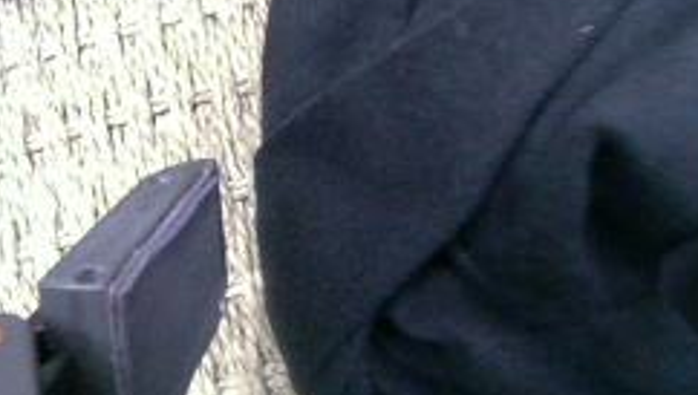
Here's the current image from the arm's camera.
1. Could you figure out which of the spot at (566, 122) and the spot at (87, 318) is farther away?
spot at (566, 122)
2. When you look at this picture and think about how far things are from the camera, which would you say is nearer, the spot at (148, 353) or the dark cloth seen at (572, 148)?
spot at (148, 353)
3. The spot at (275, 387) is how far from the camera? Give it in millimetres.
165
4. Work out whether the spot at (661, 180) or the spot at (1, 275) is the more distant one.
spot at (1, 275)
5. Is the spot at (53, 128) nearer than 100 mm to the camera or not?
No.
